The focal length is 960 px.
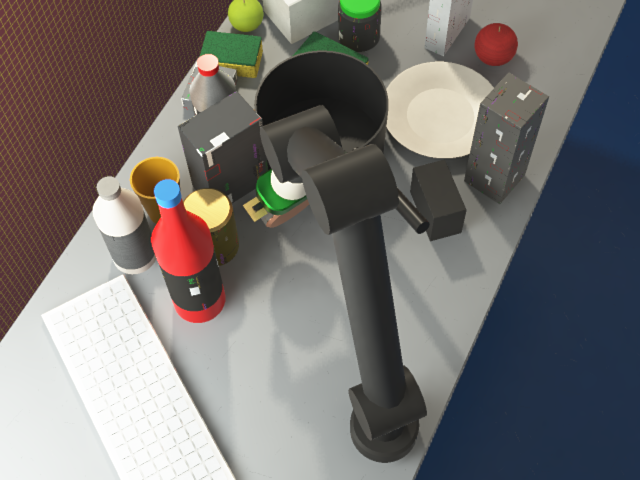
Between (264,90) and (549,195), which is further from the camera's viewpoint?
(549,195)

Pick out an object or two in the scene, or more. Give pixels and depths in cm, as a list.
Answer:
- box (438, 199): 139.3 cm
- keyboard (133, 388): 131.7 cm

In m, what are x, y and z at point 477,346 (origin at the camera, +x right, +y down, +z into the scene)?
(0.349, 0.236, 2.128)

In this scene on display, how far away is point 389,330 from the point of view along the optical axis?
108.1cm

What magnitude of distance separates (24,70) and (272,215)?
26.44 inches

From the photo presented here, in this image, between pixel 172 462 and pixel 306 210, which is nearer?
pixel 172 462

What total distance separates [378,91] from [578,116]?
3.659 feet

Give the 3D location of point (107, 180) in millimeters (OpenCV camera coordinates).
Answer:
(-282, -79, 1274)

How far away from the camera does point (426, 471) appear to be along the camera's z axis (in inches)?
78.55

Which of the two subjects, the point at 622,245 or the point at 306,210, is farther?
the point at 622,245

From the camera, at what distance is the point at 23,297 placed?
2.034 meters

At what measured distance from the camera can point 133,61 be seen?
2.080 meters

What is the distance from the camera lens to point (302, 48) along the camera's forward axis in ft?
5.197

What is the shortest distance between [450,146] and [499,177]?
0.126m

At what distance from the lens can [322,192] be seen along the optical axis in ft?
3.034

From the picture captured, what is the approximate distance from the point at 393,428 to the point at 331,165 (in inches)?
15.59

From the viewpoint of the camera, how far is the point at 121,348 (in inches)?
53.00

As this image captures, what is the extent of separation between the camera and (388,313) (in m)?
1.064
